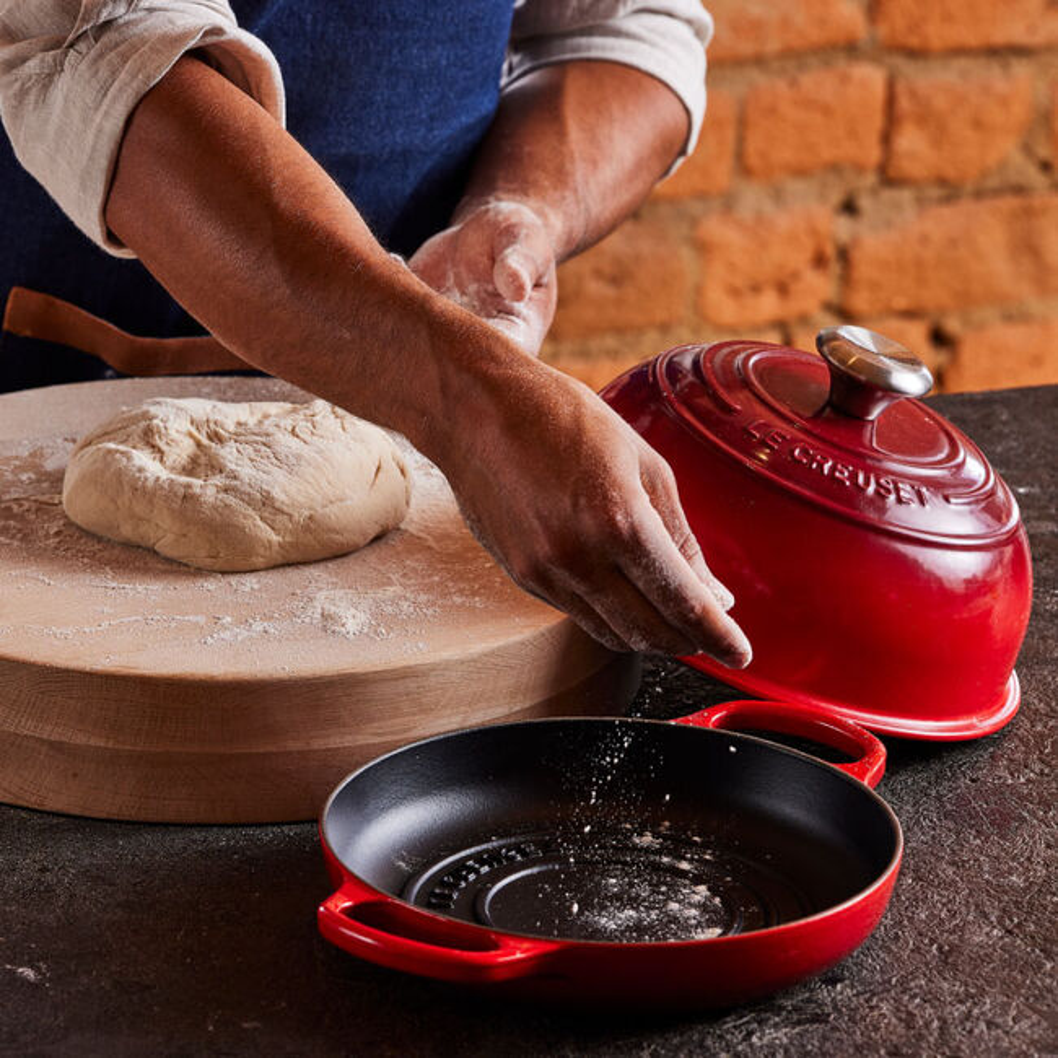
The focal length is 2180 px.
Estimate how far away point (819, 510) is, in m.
1.00
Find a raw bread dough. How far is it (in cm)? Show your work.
Pixel: (238, 482)
Edge pixels: (65, 479), (407, 485)
Apparent span = √((407 - 65)² + (485 - 479)²) = 342 px
Actual span ≈ 17.9 cm
Distance = focal length · actual span / apparent span = 2180 · 17.9 / 342 = 114.1 cm
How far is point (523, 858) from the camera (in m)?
0.91
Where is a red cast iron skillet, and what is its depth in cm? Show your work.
Pixel: (617, 858)
Edge pixels: (329, 868), (900, 843)
Apparent span = √((900 - 329)² + (868 - 843)²) = 572 px
Actual span ≈ 23.7 cm
Distance = focal length · actual span / apparent span = 2180 · 23.7 / 572 = 90.3 cm
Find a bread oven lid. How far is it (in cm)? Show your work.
Pixel: (842, 433)
Edge pixels: (663, 355), (1018, 515)
Apparent span = √((1018 - 663)² + (515 - 355)²) = 389 px
Actual span ≈ 18.3 cm
Distance = focal length · actual span / apparent span = 2180 · 18.3 / 389 = 102.6 cm
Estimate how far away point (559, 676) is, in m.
1.05
